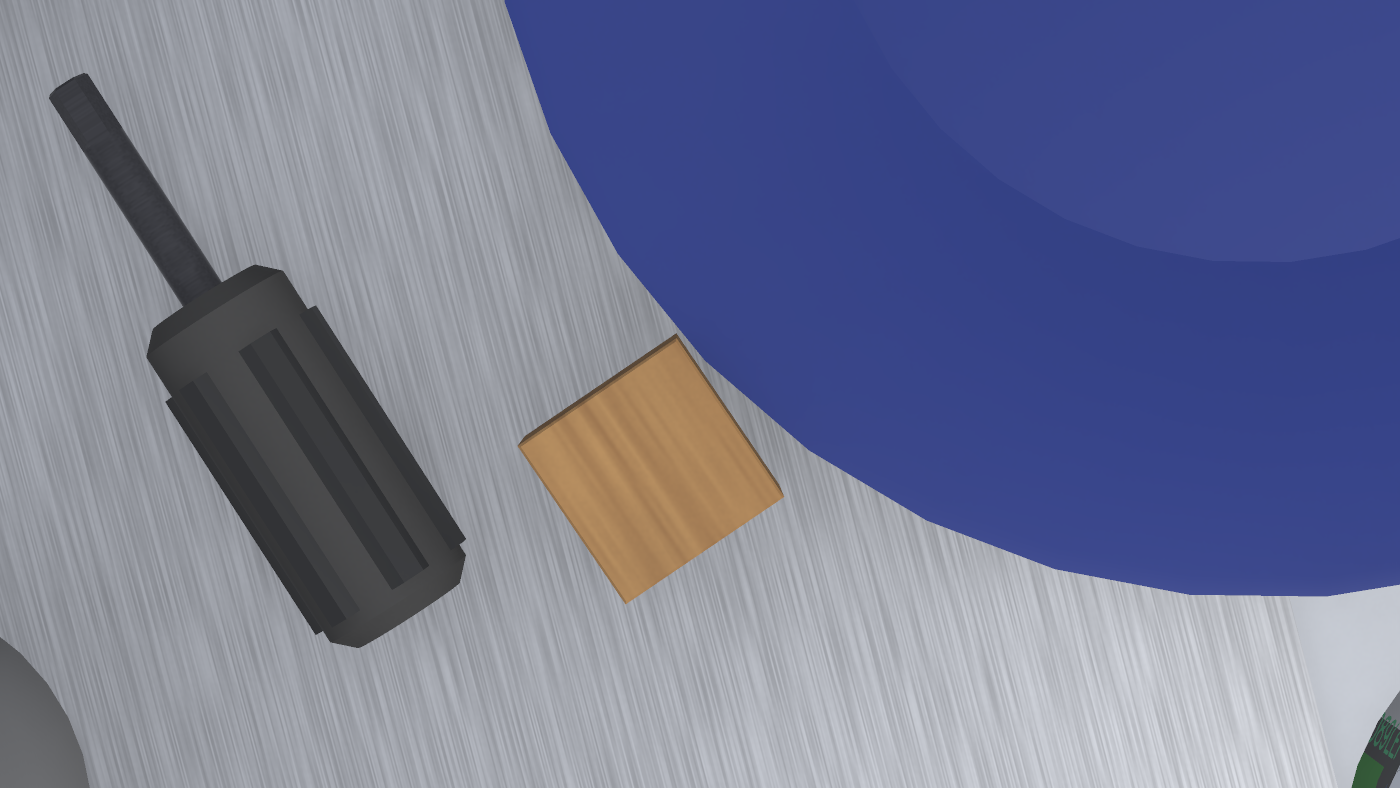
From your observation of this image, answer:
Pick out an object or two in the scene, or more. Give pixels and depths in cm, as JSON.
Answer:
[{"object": "block", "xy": [650, 468], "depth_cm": 55.0}]

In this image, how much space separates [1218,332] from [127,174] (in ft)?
0.542

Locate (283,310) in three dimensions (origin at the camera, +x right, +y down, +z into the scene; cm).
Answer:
(-6.1, -1.2, 55.7)

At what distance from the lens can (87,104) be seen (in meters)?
0.559

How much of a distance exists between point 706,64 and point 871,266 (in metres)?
0.039

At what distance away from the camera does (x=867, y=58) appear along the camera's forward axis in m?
0.571

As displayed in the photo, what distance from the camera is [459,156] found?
1.890ft

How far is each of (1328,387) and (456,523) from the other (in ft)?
0.440

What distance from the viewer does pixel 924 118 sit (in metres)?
0.572

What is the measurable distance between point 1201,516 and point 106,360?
0.168 meters

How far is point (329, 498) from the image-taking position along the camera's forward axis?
0.553 meters

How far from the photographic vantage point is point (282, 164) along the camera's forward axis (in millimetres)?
576

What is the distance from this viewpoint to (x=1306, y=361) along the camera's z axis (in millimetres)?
569

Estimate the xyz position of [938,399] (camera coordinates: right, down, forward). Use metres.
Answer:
(0.036, 0.001, 0.564)

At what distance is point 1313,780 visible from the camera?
581 millimetres
